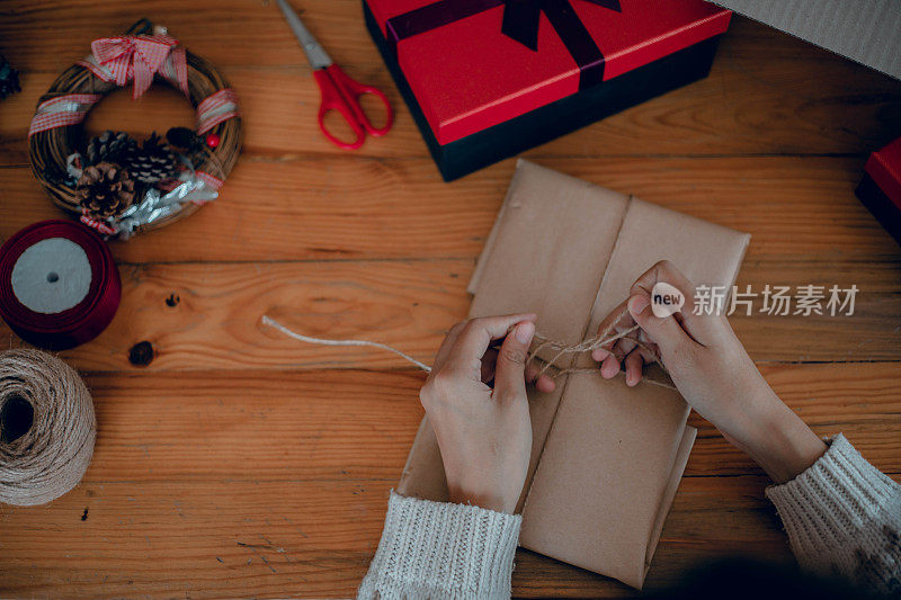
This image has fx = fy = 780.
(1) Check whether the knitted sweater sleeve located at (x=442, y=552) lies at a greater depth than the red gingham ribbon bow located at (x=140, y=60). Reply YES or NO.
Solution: NO
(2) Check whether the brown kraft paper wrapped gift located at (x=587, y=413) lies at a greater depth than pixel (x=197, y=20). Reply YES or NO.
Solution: NO
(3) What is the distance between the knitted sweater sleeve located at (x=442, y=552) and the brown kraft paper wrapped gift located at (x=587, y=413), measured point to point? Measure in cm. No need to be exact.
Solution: 16 centimetres
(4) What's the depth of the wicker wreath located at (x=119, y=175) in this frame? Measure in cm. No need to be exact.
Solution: 63 centimetres
